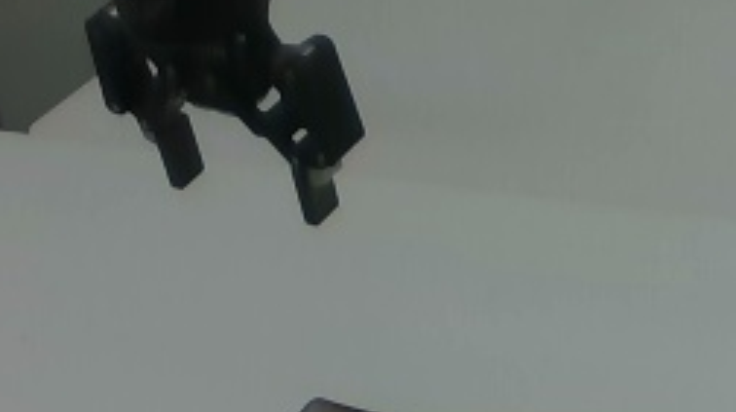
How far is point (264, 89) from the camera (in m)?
0.869
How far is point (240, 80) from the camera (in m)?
0.856
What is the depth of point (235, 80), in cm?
85.8
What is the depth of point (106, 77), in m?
0.915
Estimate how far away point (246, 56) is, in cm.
84.3
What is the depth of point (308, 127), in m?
0.848
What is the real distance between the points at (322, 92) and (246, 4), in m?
0.054
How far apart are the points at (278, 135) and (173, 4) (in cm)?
8.7
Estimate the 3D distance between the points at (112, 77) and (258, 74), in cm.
10.4
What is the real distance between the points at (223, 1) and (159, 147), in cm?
13.2
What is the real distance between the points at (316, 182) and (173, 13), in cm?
11.5
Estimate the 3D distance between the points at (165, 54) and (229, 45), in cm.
4.8
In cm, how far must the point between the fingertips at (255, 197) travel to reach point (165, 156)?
5.3
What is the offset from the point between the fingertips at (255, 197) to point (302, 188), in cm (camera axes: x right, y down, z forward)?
2.8, -0.2, -4.6
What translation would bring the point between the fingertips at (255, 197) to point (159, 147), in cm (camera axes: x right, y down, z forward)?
-5.1, -2.6, 0.1
